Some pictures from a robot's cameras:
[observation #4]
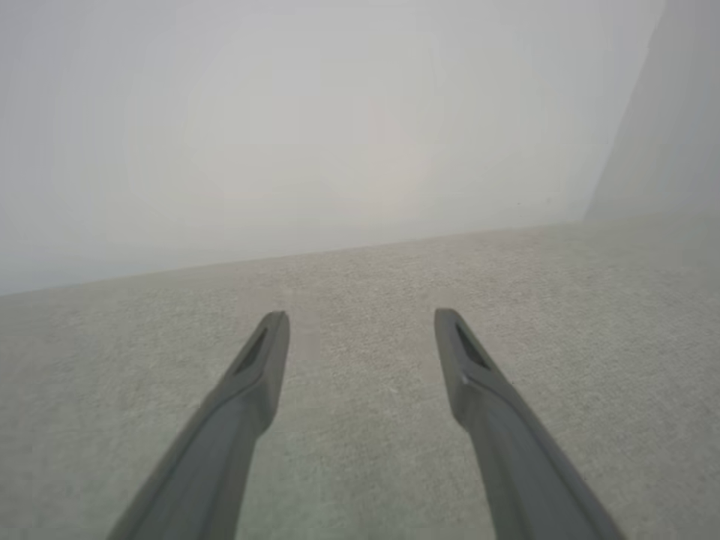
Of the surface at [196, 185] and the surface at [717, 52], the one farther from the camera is the surface at [717, 52].
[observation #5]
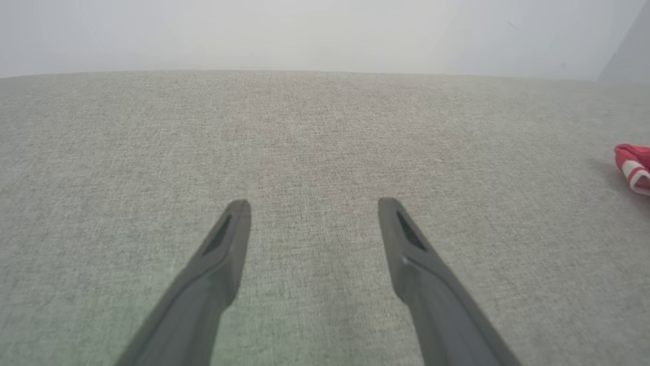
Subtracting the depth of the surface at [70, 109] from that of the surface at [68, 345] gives -11.9 cm.
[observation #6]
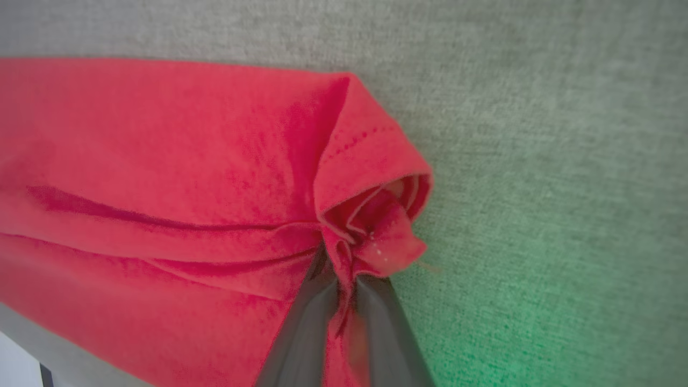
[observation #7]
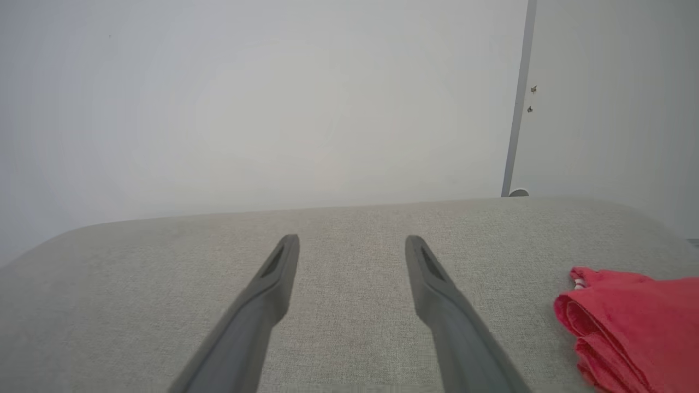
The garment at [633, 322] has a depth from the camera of 16.6 cm.
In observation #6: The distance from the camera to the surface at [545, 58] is 6.4 cm.
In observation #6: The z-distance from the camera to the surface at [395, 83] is 7.6 cm.
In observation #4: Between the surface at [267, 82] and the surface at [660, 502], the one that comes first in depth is the surface at [660, 502].
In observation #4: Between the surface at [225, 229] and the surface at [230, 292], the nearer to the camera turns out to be the surface at [230, 292].
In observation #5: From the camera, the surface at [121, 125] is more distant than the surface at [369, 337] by 9.2 cm.
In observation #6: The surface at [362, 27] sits 7.4 cm from the camera.
